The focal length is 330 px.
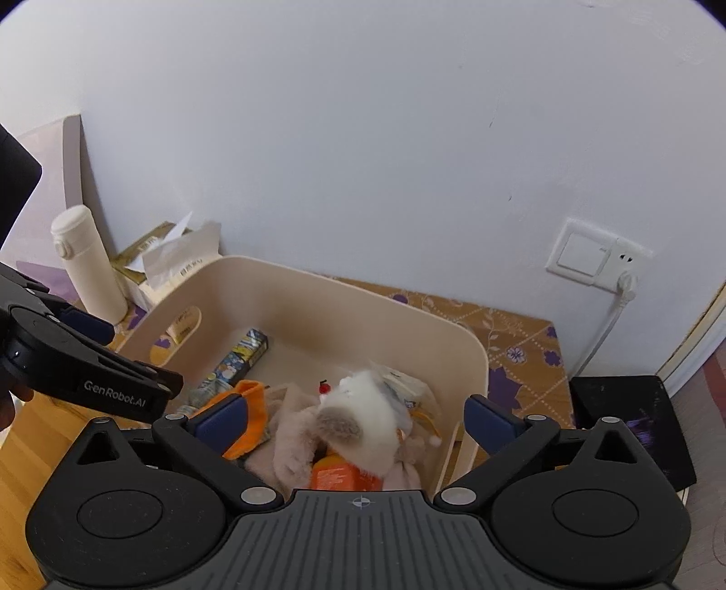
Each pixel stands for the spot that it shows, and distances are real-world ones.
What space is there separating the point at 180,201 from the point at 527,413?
56.9 centimetres

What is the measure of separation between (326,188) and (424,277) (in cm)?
18.4

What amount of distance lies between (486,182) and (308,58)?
0.828ft

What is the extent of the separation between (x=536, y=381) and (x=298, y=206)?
1.276 ft

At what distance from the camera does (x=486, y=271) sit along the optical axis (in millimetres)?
446

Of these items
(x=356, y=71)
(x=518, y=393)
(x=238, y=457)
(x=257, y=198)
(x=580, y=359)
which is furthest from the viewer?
(x=580, y=359)

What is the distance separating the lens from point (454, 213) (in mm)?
399

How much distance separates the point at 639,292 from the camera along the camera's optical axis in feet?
1.30

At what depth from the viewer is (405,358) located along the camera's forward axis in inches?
13.17

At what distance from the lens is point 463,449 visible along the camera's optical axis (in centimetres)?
23.1

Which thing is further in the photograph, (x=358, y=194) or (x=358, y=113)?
(x=358, y=194)

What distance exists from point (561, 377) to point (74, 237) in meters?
0.65

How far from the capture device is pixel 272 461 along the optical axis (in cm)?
23.1

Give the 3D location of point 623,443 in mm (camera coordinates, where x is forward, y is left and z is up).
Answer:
(67, -71, -33)

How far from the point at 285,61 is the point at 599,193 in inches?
16.08

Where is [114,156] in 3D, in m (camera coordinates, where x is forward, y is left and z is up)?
(0.404, 0.404, 0.273)

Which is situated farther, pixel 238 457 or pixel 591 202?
pixel 591 202

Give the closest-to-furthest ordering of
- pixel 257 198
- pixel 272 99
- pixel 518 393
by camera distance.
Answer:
1. pixel 272 99
2. pixel 518 393
3. pixel 257 198

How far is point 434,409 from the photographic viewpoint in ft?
1.03

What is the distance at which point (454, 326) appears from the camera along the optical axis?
28.7 centimetres

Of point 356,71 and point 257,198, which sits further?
point 257,198

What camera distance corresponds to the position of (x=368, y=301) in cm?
31.1

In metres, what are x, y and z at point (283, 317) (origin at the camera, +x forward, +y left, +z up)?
(0.366, 0.082, 0.004)
